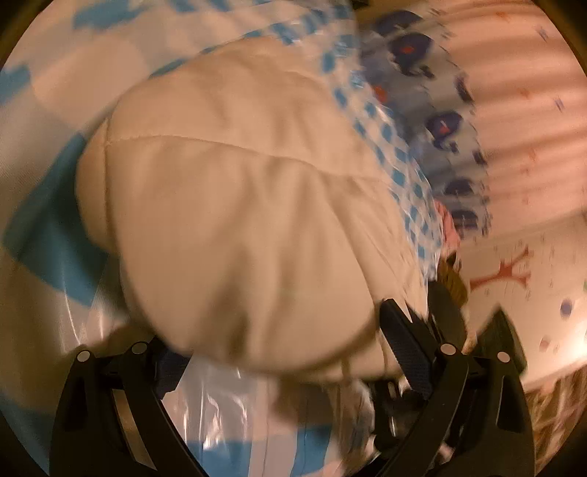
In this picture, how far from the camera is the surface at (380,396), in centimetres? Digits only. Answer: 11.7
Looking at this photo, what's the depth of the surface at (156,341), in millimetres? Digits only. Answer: 71
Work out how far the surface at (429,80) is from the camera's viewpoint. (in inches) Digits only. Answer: 26.0
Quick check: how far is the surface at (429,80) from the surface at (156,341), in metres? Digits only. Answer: 1.139
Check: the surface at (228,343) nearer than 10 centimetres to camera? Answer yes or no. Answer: yes
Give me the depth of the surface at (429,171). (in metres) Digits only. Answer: 1.061
